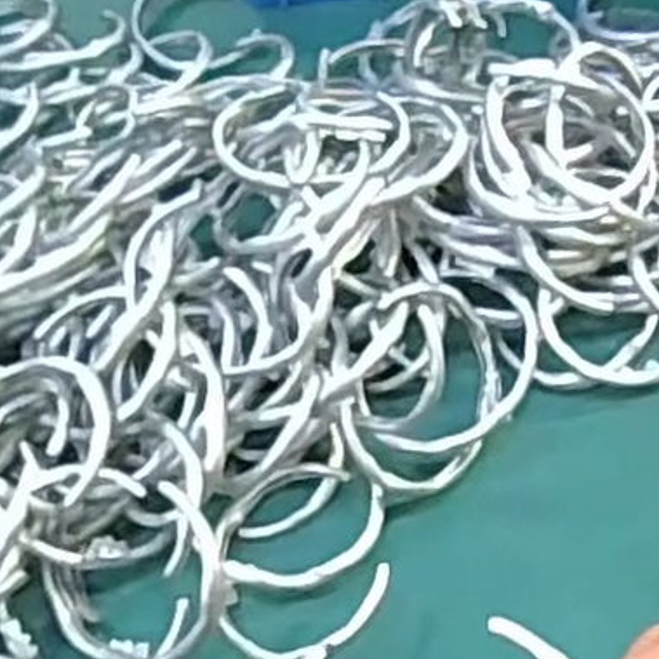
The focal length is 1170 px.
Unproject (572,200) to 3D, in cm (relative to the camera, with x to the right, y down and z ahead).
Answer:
(7.9, -4.2, 37.1)

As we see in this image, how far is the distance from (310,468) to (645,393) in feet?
0.37

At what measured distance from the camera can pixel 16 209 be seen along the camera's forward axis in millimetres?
401

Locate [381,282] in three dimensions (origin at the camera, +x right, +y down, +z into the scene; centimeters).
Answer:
(1.8, -1.6, 38.9)

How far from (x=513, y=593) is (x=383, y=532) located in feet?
0.15

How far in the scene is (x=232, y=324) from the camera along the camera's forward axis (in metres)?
0.38

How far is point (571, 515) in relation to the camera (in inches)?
14.44

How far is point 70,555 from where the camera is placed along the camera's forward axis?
364 mm

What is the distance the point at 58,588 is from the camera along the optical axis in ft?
1.22

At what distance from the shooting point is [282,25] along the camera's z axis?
0.53 metres

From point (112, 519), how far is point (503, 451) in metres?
0.12

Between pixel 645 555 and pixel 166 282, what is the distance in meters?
0.17

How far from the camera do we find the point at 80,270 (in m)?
0.40

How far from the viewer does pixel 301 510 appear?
37.9cm

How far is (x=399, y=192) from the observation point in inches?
14.49

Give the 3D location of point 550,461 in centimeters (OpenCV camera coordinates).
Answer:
(7.2, 4.3, 37.6)

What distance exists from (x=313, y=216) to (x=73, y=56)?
180mm
